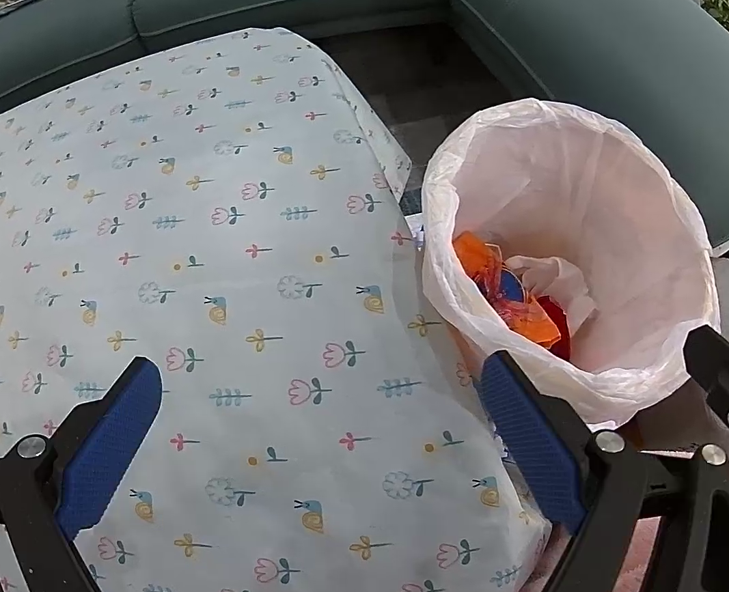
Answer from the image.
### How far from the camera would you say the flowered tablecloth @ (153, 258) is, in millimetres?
266 millimetres

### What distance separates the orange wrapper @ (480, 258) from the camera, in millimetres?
413 millimetres

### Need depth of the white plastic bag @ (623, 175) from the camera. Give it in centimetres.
32.5 centimetres

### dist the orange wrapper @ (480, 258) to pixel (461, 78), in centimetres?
80.8 centimetres

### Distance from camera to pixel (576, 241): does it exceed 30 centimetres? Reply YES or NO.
YES

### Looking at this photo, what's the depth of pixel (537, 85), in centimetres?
58.7 centimetres

